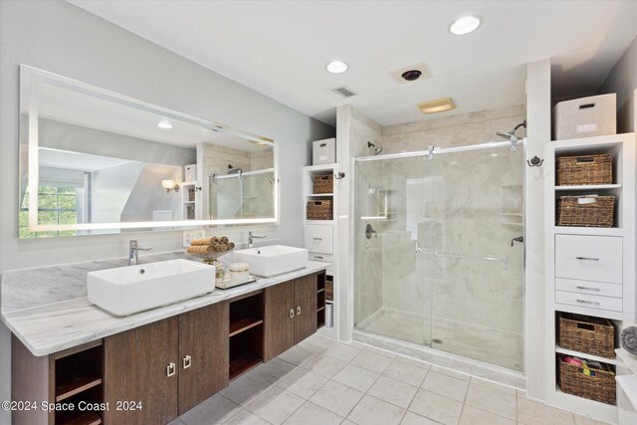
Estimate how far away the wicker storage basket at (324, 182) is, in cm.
318.9
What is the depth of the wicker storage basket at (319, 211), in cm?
315.2
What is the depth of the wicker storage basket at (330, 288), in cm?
314.5
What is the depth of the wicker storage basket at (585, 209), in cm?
194.7
